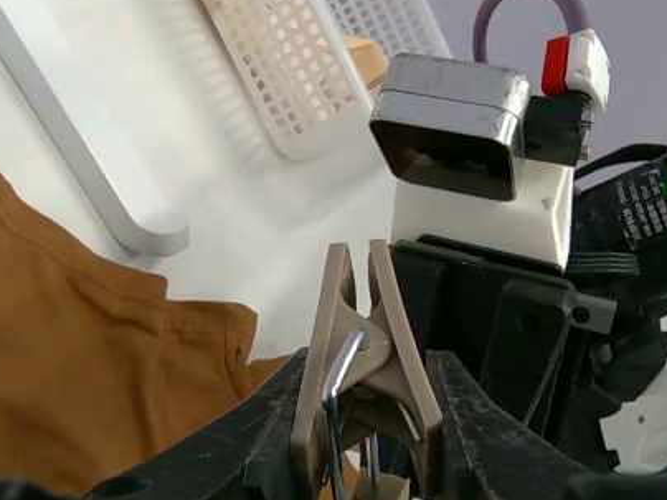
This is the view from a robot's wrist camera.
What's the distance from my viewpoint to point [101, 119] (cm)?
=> 36.1 centimetres
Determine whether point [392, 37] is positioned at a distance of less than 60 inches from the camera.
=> Yep
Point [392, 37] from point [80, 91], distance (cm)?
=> 39.5 centimetres
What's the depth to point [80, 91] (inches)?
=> 14.0 inches
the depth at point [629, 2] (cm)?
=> 66.1 centimetres
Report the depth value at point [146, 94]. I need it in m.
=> 0.426 metres
